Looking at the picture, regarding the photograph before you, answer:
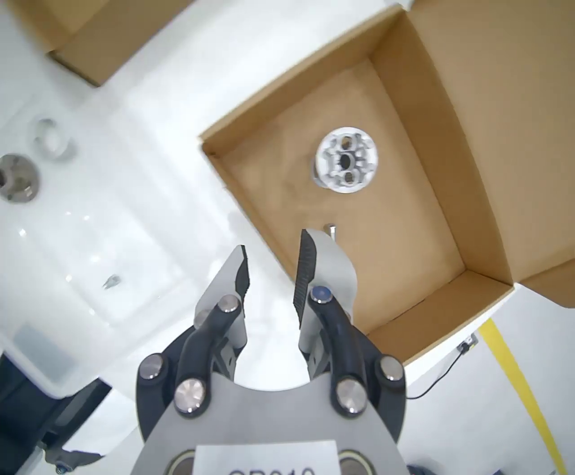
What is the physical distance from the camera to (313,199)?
26.2cm

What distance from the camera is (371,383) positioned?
0.066 meters

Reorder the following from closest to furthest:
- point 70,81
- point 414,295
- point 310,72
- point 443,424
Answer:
point 310,72, point 70,81, point 414,295, point 443,424

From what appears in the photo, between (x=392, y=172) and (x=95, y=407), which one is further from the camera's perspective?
(x=95, y=407)

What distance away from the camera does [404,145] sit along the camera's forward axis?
0.257m

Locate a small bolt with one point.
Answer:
[331, 231]

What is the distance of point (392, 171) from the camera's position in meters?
0.263

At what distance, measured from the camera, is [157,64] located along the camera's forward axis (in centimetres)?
22.0

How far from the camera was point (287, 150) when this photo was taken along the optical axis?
0.247 meters

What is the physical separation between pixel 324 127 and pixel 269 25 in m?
0.125

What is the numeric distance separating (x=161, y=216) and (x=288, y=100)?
0.195m

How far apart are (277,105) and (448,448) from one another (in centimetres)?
213.7

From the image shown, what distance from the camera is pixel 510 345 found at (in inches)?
40.54

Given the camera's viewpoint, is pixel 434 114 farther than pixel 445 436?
No

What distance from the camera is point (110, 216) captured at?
0.252m

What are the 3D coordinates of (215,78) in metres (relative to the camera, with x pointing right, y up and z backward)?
(-0.073, 0.172, -0.229)

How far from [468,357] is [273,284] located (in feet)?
4.403

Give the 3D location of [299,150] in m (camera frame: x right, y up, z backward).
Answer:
(0.021, 0.098, -0.248)
